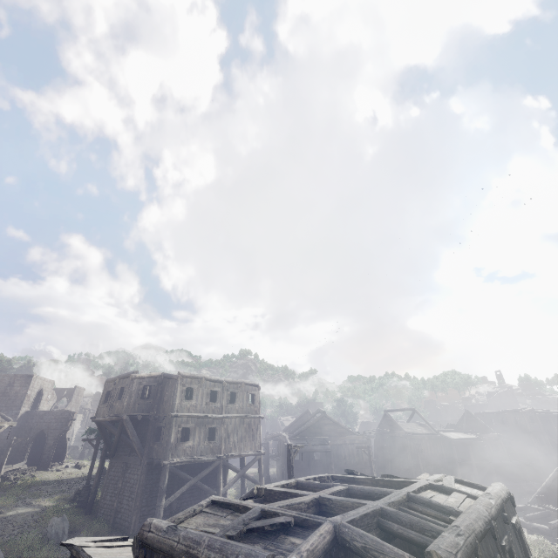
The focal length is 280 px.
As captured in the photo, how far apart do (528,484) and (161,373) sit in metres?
46.4

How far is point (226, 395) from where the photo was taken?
2405cm

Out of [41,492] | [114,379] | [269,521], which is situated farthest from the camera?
[41,492]

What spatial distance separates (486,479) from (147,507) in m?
42.8

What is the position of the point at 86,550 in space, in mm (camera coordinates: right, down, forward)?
(-5241, 7403, 7605)

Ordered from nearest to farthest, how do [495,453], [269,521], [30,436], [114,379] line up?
[269,521], [114,379], [30,436], [495,453]

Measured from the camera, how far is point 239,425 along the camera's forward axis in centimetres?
2394

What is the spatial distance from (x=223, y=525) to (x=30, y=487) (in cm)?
3514

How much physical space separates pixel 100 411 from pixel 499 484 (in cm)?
2521

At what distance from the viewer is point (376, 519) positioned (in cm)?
752

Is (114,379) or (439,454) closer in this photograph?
(114,379)

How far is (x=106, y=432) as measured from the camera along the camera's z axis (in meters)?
22.2

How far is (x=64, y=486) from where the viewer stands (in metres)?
29.6

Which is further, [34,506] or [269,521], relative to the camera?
[34,506]

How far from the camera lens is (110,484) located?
20.9m

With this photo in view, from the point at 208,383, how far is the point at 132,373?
5.80 meters

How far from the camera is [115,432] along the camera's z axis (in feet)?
68.9

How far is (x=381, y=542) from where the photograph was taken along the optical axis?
5.88 m

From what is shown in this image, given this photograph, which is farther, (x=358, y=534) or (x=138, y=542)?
(x=138, y=542)

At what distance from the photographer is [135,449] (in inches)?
764

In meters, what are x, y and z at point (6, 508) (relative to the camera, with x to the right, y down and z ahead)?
(-21.90, 18.46, 22.42)

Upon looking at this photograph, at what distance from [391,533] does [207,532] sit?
15.5ft

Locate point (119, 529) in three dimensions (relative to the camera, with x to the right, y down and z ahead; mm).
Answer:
(-10426, 16425, 18281)
